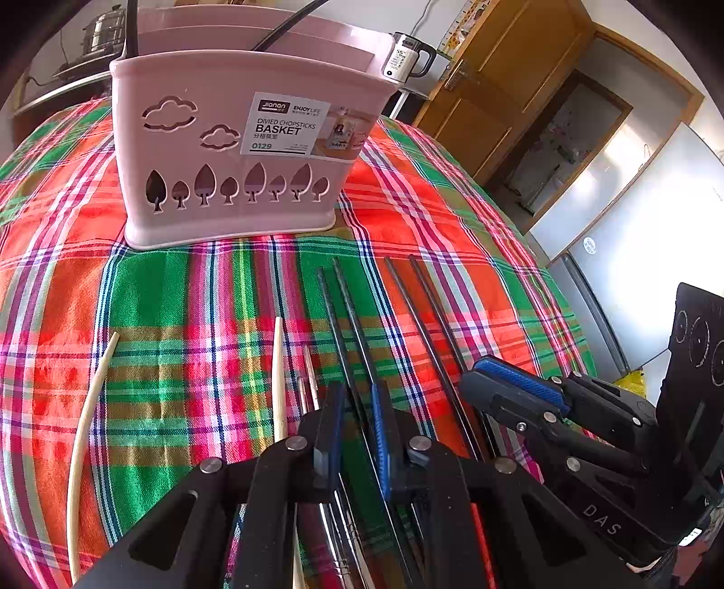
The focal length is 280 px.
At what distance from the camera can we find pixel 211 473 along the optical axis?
0.200ft

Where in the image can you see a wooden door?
(507,82)

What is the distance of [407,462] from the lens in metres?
0.072

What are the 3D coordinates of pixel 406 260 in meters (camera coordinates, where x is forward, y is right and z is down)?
(0.196, 0.034, -0.041)

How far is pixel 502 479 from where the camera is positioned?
0.059 m

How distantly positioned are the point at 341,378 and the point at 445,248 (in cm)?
15.3

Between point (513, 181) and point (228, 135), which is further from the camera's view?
point (513, 181)

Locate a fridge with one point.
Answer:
(643, 218)

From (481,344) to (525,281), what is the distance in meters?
0.140

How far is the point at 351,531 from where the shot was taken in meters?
0.094

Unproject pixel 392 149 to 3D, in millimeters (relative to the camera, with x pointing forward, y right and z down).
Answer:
(328, 46, -229)

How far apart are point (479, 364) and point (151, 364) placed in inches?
6.24

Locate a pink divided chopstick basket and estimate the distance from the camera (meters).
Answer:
(235, 150), 0.107 meters

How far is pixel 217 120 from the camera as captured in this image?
0.088 meters

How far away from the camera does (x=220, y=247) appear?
141mm

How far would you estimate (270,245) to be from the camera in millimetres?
154

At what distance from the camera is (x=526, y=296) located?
25.2 centimetres

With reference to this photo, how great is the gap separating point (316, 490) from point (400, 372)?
90 mm

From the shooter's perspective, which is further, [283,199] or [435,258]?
[435,258]
